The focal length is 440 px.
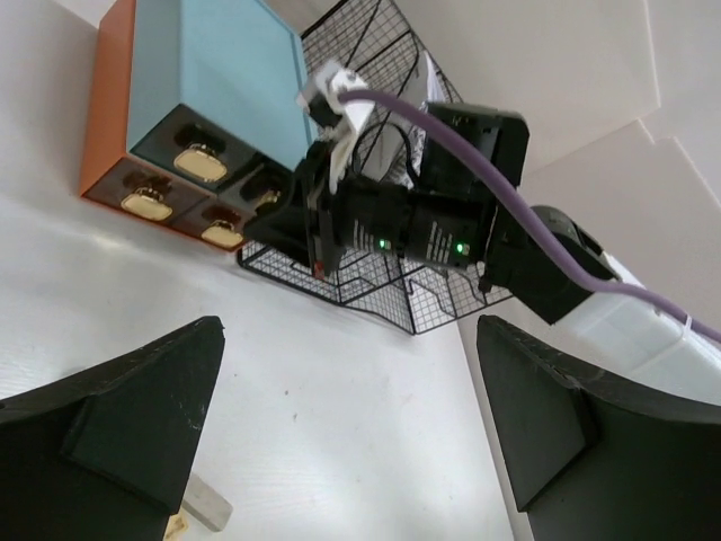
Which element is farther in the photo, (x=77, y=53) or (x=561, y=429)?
(x=77, y=53)

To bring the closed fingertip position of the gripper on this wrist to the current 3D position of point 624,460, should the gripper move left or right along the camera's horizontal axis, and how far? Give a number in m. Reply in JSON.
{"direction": "right", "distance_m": 0.044}

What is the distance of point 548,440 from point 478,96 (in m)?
0.818

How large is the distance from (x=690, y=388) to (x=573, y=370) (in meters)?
0.304

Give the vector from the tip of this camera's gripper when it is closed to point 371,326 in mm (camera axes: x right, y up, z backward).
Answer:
(18, -61, -539)

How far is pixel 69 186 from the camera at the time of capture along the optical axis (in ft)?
1.205

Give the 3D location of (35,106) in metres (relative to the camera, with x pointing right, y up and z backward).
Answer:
(-0.278, 0.144, -0.370)

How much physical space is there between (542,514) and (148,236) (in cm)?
41.0

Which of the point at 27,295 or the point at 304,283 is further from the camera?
the point at 304,283

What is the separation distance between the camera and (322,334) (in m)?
0.577

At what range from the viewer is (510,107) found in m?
0.840

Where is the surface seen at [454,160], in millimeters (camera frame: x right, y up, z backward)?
(61, 78, -297)

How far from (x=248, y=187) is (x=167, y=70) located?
10.9 centimetres

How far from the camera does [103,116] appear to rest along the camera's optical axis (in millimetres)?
379

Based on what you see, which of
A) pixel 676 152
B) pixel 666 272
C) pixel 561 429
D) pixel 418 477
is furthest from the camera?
pixel 676 152

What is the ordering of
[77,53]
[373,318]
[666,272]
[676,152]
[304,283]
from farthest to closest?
[676,152] → [666,272] → [373,318] → [304,283] → [77,53]

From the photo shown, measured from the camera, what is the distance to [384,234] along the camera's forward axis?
0.328 metres

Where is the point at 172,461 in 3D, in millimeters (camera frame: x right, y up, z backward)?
(-48, -46, -109)

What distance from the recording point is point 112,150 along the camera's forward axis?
0.348 metres

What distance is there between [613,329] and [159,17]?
43.6cm

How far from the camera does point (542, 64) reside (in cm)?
76.7

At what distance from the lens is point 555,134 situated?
0.922m

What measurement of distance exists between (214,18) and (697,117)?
974mm

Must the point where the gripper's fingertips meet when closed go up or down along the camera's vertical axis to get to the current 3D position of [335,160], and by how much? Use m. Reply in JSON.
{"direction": "up", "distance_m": 0.097}

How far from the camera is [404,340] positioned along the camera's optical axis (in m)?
0.765

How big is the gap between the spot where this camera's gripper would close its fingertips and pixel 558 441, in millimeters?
79

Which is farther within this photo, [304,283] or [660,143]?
[660,143]
